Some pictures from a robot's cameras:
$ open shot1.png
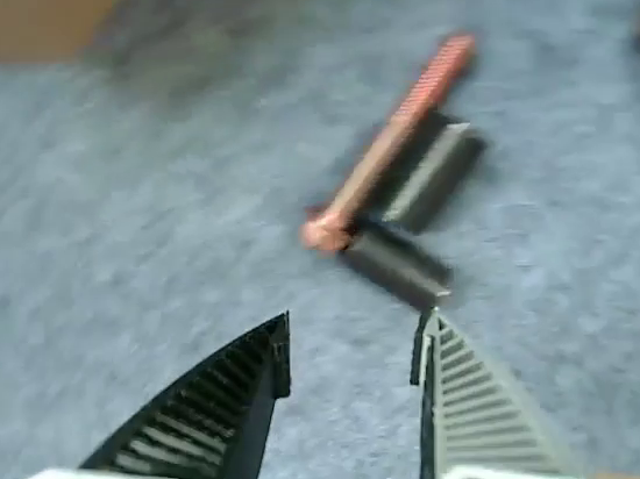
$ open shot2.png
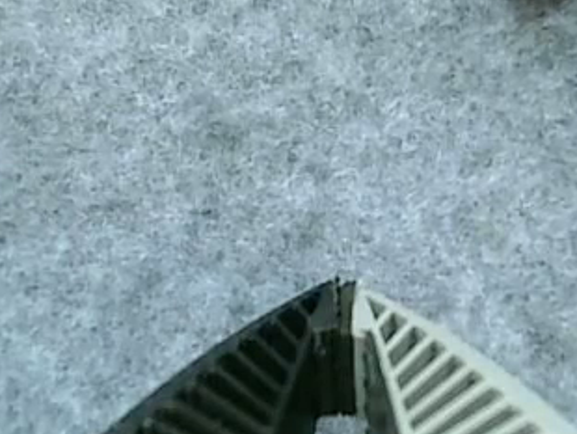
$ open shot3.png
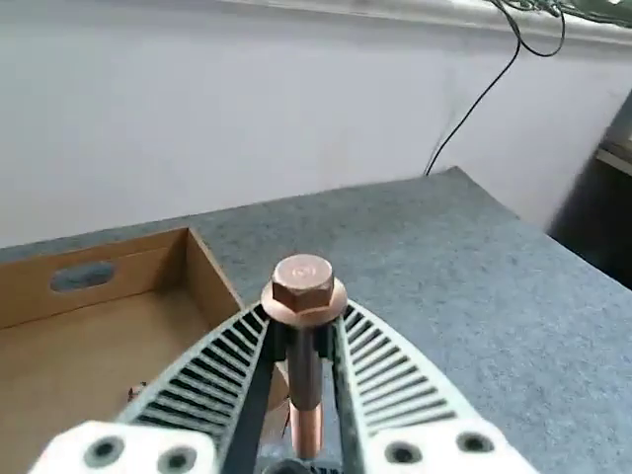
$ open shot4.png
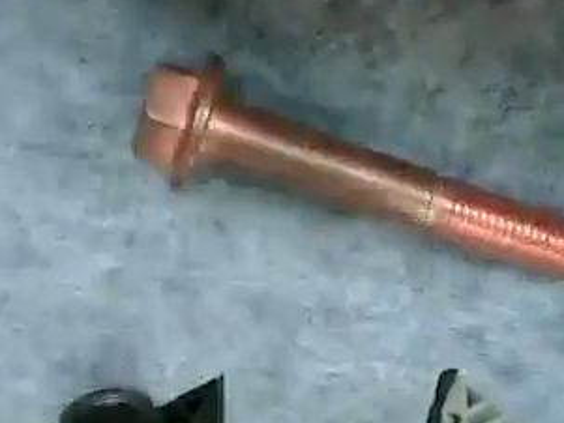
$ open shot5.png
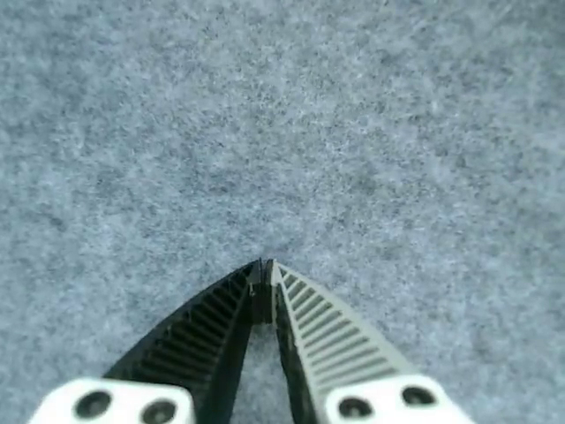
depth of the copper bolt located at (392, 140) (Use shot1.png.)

The camera is 0.156m from the copper bolt located at (392, 140).

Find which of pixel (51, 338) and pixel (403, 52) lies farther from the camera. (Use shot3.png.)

I think pixel (403, 52).

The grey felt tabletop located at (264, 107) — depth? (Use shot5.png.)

About 0.117m.

